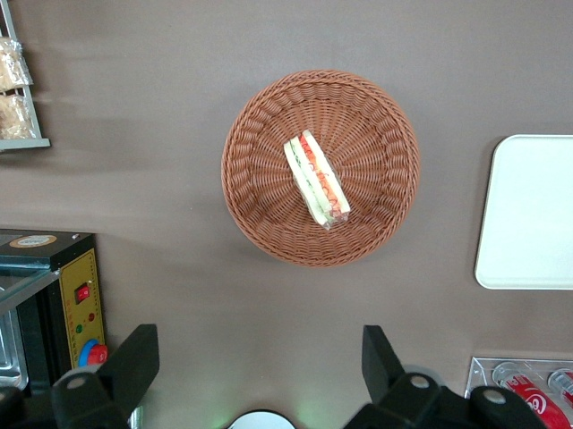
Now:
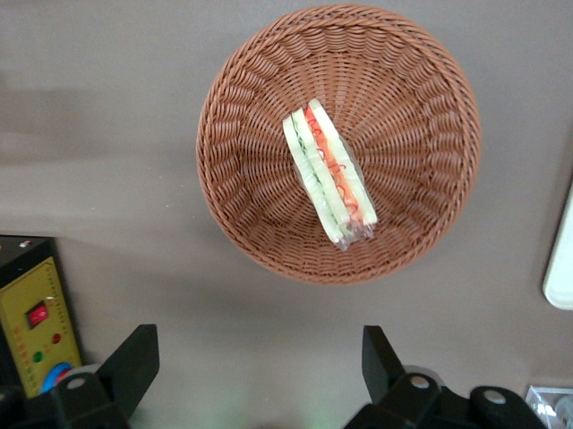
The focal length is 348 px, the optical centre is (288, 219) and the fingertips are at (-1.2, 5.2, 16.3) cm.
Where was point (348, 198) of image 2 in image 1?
[331, 195]
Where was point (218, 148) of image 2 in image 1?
[236, 163]
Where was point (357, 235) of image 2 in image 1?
[337, 219]
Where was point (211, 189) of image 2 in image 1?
[231, 192]
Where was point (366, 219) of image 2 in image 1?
[343, 209]
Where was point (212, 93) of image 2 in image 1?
[236, 123]
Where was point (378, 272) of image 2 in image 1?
[352, 256]
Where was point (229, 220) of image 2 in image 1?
[242, 216]
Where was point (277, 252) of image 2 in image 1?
[276, 242]
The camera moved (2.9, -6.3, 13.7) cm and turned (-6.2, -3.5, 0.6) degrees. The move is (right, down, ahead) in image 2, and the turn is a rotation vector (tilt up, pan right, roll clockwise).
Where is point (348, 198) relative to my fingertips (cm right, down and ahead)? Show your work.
In image 1: (331, 195)
Lens distortion: small
Corrected for the turn = (331, 195) rotated by (6.2, 3.5, -0.6) degrees = (353, 156)
Parallax in y = 156 - 198 = -42 px
Pixels from centre = 156 - 219 = -63 px
Depth = (focal length × move down - pixels from centre × move ahead) / parallax = (348 × (-6.3) - (-63) × 13.7) / (-42) = (-2192.4 - (-863.1)) / (-42) = -1329.3 / (-42) = 31.6 cm
Right of the camera = (x - centre x) × depth / focal length = (348 - 288) × 31.6 / 348 = 5.4 cm
Down from the camera = (y - centre y) × depth / focal length = (198 - 219) × 31.6 / 348 = -1.9 cm
Offset = (right, down, depth) - fingertips = (5.4, -1.9, 31.6) - (-1.2, 5.2, 16.3) = (6.6, -7.1, 15.3) cm
If I closed now, would that point be between the fingertips? no
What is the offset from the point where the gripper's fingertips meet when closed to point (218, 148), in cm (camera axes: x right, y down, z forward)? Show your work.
In image 1: (236, 163)
Lens distortion: small
Corrected for the turn = (236, 163) rotated by (6.2, 3.5, -0.6) degrees = (256, 125)
Parallax in x = 256 - 218 = 38 px
Pixels from centre = 256 - 288 = -32 px
Depth = (focal length × move right - pixels from centre × move ahead) / parallax = (348 × 2.9 - (-32) × 13.7) / 38 = (1009.2 - (-438.4)) / 38 = 1447.6 / 38 = 38.1 cm
Right of the camera = (x - centre x) × depth / focal length = (218 - 288) × 38.1 / 348 = -7.7 cm
Down from the camera = (y - centre y) × depth / focal length = (148 - 219) × 38.1 / 348 = -7.8 cm
Offset = (right, down, depth) - fingertips = (-7.7, -7.8, 38.1) - (-1.2, 5.2, 16.3) = (-6.5, -13.0, 21.8) cm
If I closed now, would that point be between the fingertips? no
